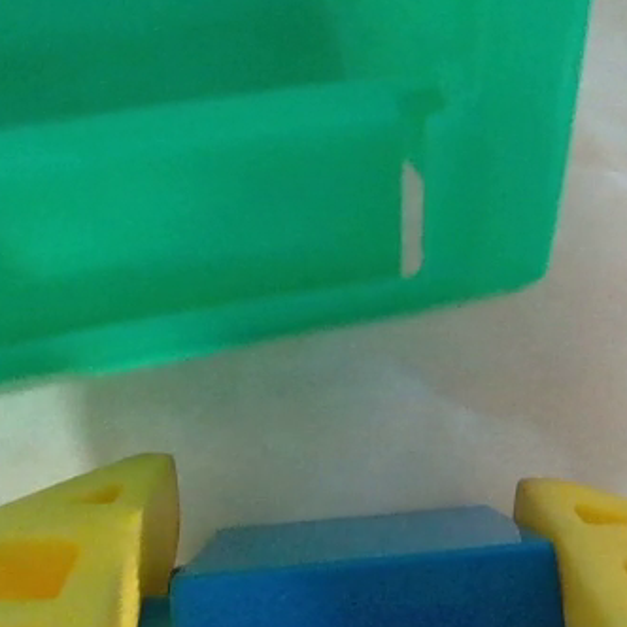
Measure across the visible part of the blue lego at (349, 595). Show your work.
Actual size ~ 3.8 cm
Edge pixels: (170, 595), (559, 595)
Apparent size = 559 - 170 = 389 px
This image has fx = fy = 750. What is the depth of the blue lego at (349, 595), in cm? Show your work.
Distance = focal length * actual size / apparent size = 750 * 3.8 / 389 = 7.3 cm
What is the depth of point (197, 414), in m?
0.11
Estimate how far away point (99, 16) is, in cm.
11.4
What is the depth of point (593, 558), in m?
0.07
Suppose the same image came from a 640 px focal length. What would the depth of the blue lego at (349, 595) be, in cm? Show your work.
Distance = focal length * actual size / apparent size = 640 * 3.8 / 389 = 6.3 cm
